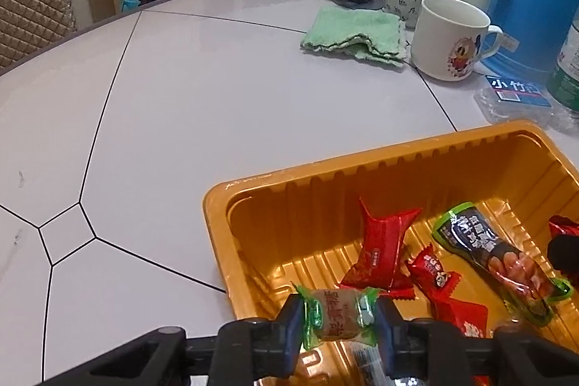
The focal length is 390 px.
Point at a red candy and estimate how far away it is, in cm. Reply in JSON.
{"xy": [429, 275], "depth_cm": 25.8}
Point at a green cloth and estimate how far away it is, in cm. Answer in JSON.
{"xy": [367, 35], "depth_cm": 43.6}
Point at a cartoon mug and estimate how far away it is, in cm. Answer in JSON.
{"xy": [452, 30], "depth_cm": 38.3}
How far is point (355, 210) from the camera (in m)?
0.269
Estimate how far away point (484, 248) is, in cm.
27.3
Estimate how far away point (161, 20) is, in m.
0.483
